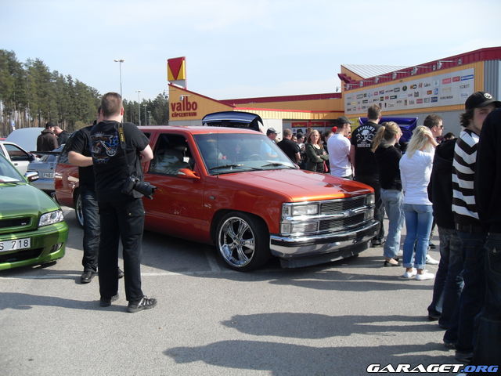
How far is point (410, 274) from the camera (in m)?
5.236
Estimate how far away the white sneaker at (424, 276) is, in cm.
519.9
